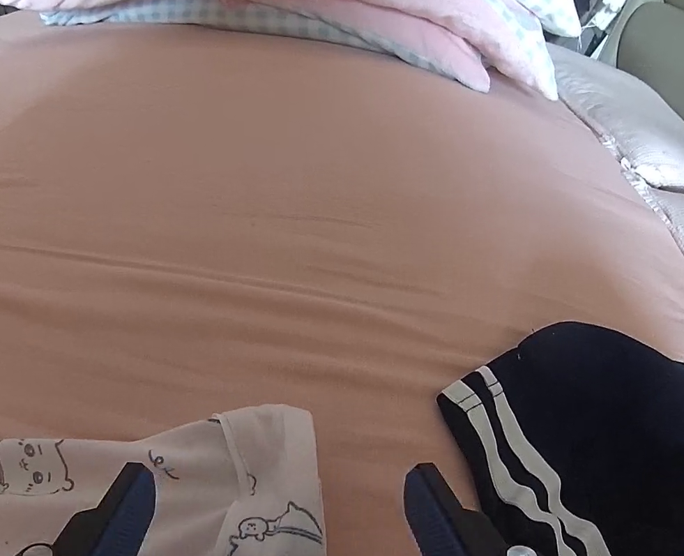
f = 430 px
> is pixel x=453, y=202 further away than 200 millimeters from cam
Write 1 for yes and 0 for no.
1
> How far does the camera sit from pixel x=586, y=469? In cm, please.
17.5 centimeters from the camera.
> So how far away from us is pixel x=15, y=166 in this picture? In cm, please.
28.3 centimeters, roughly.
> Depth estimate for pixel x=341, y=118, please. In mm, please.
It's roughly 400 millimeters from the lens.
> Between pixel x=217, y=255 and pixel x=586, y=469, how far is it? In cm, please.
About 23.0 centimeters, straight-line.
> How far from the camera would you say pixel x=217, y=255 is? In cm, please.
I'd estimate 24.0 centimeters.
